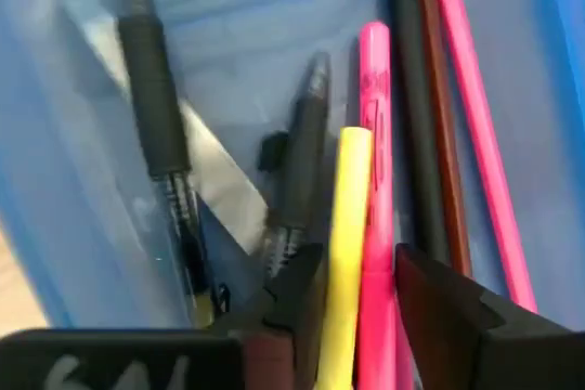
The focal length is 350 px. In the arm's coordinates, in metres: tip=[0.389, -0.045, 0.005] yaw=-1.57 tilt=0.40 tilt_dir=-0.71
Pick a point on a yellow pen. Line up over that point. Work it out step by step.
Yellow pen: at (345, 217)
Spot straight below the gripper: (358, 255)
Error right in the image ~ -0.008 m
Error up in the image ~ 0.014 m
Image right, in the arm's axes = (cos(yaw), sin(yaw)) = (cos(-1.57), sin(-1.57)) = (0.001, -1.000)
Image up, in the arm's axes = (-sin(yaw), cos(yaw)) = (1.000, 0.001)
Move = error right * image right + error up * image up = -0.008 * (0.001, -1.000) + 0.014 * (1.000, 0.001) = (0.014, 0.008) m
New position = tip + move = (0.389, -0.045) + (0.014, 0.008) = (0.403, -0.037) m
Distance to move = sqrt(0.014**2 + 0.008**2) = 0.016 m
Lined up already (within 0.02 m)? 0.016 < 0.02, so yes
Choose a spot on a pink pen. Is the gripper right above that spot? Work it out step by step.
Pink pen: at (376, 129)
Spot straight below the gripper: (358, 255)
Error right in the image ~ 0.001 m
Error up in the image ~ 0.038 m
Image right, in the arm's axes = (cos(yaw), sin(yaw)) = (cos(-1.57), sin(-1.57)) = (0.001, -1.000)
Image up, in the arm's axes = (-sin(yaw), cos(yaw)) = (1.000, 0.001)
Move = error right * image right + error up * image up = 0.001 * (0.001, -1.000) + 0.038 * (1.000, 0.001) = (0.038, -0.001) m
New position = tip + move = (0.389, -0.045) + (0.038, -0.001) = (0.427, -0.046) m
Distance to move = sqrt(0.038**2 + (-0.001)**2) = 0.038 m
Lined up (within 0.02 m)? 0.038 >= 0.02, so no
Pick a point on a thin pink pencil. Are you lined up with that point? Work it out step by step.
Thin pink pencil: at (480, 163)
Spot straight below the gripper: (358, 255)
Error right in the image ~ 0.043 m
Error up in the image ~ 0.030 m
Image right, in the arm's axes = (cos(yaw), sin(yaw)) = (cos(-1.57), sin(-1.57)) = (0.001, -1.000)
Image up, in the arm's axes = (-sin(yaw), cos(yaw)) = (1.000, 0.001)
Move = error right * image right + error up * image up = 0.043 * (0.001, -1.000) + 0.030 * (1.000, 0.001) = (0.030, -0.043) m
New position = tip + move = (0.389, -0.045) + (0.030, -0.043) = (0.419, -0.088) m
Distance to move = sqrt(0.030**2 + (-0.043)**2) = 0.052 m
Lined up (within 0.02 m)? 0.052 >= 0.02, so no
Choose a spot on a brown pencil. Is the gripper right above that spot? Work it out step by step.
Brown pencil: at (450, 185)
Spot straight below the gripper: (358, 255)
Error right in the image ~ 0.027 m
Error up in the image ~ 0.022 m
Image right, in the arm's axes = (cos(yaw), sin(yaw)) = (cos(-1.57), sin(-1.57)) = (0.001, -1.000)
Image up, in the arm's axes = (-sin(yaw), cos(yaw)) = (1.000, 0.001)
Move = error right * image right + error up * image up = 0.027 * (0.001, -1.000) + 0.022 * (1.000, 0.001) = (0.022, -0.027) m
New position = tip + move = (0.389, -0.045) + (0.022, -0.027) = (0.411, -0.072) m
Distance to move = sqrt(0.022**2 + (-0.027)**2) = 0.035 m
Lined up (within 0.02 m)? 0.035 >= 0.02, so no
